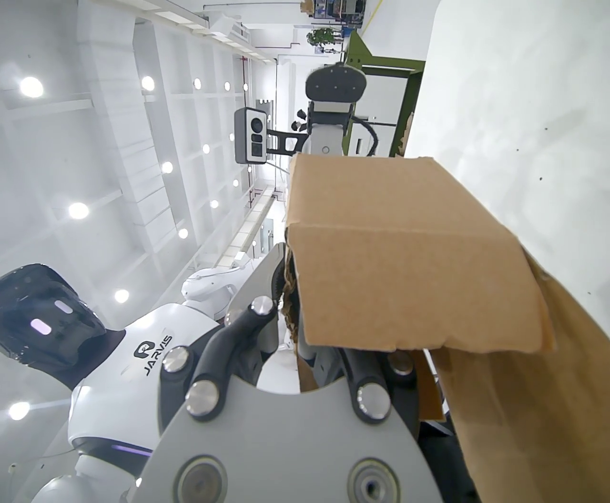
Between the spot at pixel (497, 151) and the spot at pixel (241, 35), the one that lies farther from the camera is the spot at pixel (241, 35).
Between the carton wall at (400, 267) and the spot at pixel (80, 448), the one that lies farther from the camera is the spot at pixel (80, 448).
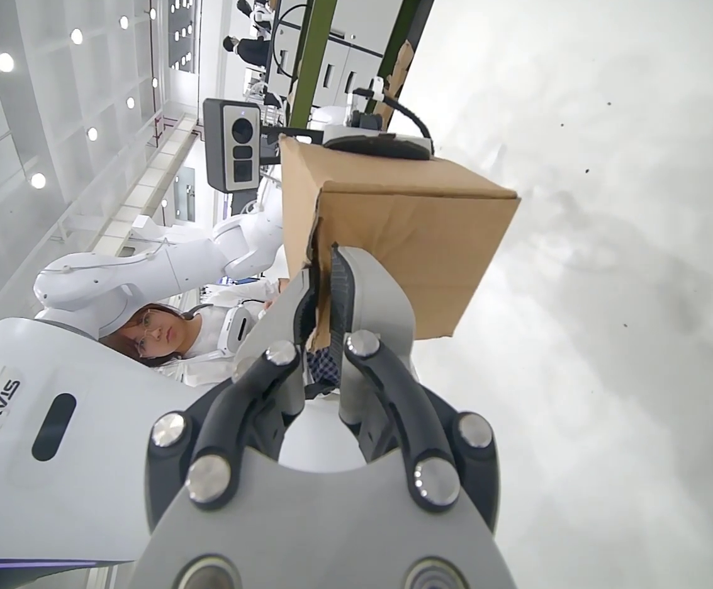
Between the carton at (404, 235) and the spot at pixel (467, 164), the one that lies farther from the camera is the spot at pixel (467, 164).
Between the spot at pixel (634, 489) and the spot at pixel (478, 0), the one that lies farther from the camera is the spot at pixel (478, 0).
